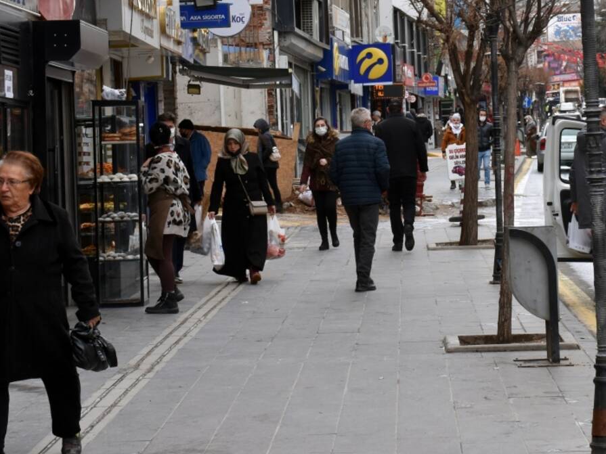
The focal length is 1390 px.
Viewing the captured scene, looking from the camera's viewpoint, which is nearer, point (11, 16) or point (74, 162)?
point (11, 16)

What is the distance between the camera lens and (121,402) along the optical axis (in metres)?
8.76

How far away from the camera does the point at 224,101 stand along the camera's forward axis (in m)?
31.8

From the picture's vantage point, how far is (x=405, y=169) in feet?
62.9

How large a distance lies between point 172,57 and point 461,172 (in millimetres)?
8495

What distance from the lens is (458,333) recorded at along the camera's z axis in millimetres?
11136

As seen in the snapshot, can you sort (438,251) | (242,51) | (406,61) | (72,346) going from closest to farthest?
(72,346) < (438,251) < (242,51) < (406,61)

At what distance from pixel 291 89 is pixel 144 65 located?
16.9 m

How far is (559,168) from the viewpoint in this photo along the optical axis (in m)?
14.4

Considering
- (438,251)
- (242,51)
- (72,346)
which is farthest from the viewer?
(242,51)

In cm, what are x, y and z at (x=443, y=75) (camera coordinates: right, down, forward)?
(765, -824, 7560)

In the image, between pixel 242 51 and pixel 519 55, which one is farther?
pixel 242 51

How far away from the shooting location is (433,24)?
60.7 ft

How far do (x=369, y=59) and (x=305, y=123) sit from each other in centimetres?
296

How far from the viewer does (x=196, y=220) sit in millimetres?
16656

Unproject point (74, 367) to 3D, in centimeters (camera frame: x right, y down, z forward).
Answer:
(-114, 70, 694)

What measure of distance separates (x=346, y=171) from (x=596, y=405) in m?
8.17

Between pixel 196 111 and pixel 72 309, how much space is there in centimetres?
1746

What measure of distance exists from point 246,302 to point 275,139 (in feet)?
44.5

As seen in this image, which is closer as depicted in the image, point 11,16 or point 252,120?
point 11,16

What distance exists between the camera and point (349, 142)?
14858mm

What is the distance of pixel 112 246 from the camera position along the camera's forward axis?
45.6ft

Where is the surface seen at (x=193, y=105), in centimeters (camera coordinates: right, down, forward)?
(-242, -271, 3097)
